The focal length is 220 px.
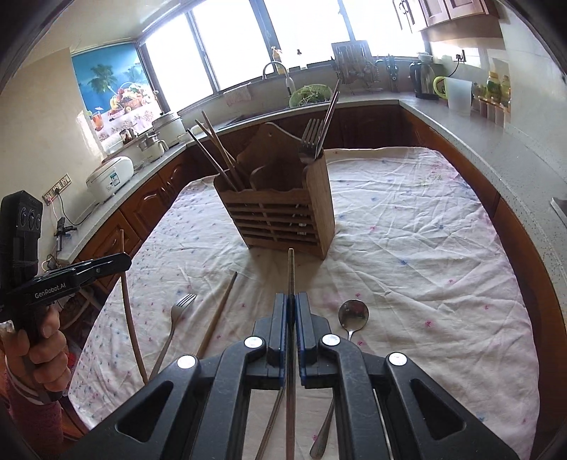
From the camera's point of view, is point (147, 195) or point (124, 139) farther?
point (124, 139)

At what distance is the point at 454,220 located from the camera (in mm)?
283

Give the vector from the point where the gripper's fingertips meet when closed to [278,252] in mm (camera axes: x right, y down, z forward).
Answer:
(-16, -21, 218)

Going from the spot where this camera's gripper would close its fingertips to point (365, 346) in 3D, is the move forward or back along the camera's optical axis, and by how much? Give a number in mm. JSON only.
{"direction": "forward", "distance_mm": 76}

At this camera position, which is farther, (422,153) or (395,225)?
(422,153)

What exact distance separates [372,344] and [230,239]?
31.1cm

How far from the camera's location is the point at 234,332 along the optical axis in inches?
10.30

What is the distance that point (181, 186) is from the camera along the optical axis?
52.97 inches

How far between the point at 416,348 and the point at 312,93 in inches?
59.60

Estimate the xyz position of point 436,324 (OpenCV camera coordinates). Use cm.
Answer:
(16.6, 9.1, 19.0)

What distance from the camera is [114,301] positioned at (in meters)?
0.369

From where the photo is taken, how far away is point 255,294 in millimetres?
299

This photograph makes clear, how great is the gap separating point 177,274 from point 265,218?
21.5 centimetres

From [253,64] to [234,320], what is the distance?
208.5 centimetres

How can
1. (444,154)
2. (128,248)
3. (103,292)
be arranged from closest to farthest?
(444,154) < (103,292) < (128,248)

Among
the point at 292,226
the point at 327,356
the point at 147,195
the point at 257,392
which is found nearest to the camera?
the point at 327,356

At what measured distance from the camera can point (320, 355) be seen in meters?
0.075

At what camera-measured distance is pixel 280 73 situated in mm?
1318

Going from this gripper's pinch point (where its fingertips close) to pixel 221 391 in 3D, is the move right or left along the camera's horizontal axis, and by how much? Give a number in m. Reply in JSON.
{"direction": "left", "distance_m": 0.021}

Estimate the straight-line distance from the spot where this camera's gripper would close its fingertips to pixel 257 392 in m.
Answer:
0.148

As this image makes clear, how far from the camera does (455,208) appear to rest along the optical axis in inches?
11.73

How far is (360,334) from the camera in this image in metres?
0.218

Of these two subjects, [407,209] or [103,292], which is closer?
[407,209]

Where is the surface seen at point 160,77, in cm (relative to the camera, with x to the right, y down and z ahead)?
(-139.3, -180.6, 154.3)

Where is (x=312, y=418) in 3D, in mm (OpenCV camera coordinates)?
(24, 173, 163)

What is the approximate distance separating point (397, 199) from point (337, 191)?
12.2 centimetres

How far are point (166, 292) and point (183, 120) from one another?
2.120 metres
